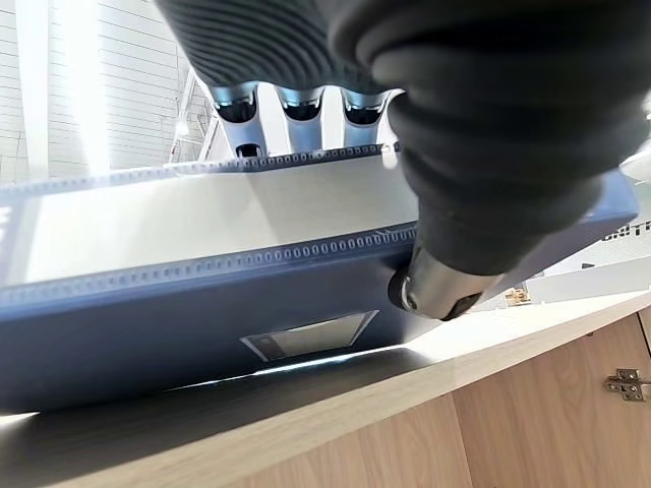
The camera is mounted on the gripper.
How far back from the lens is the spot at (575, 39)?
4.4 centimetres.
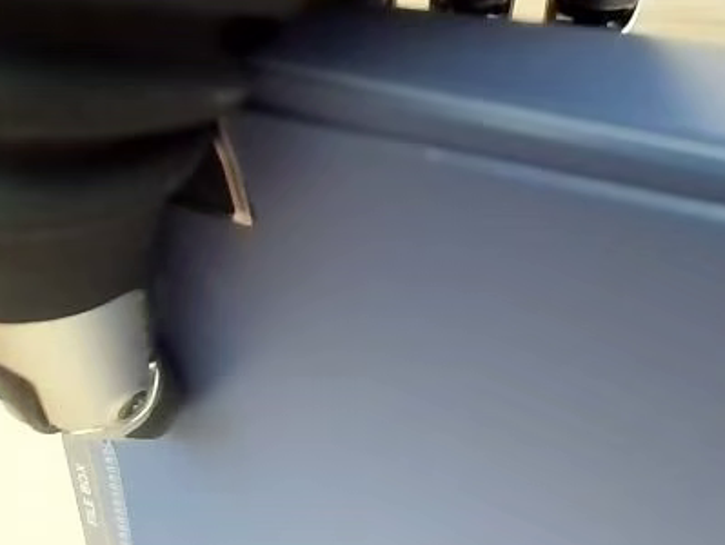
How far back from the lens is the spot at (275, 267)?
9.0 centimetres.
